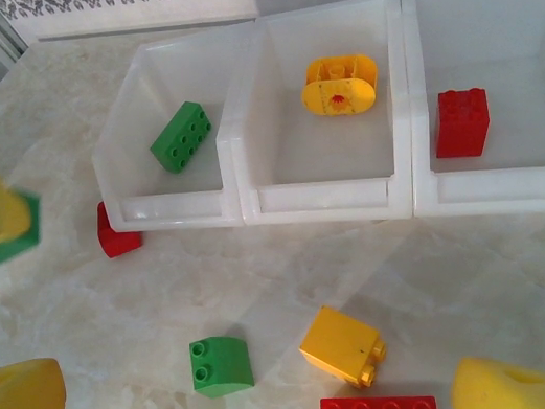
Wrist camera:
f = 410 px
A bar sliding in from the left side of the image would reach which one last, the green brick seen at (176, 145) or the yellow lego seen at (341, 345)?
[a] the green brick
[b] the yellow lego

[b]

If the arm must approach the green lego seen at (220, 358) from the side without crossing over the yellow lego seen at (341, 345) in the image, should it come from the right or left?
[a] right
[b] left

[b]

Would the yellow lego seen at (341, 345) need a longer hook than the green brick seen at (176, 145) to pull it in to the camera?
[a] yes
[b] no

[b]

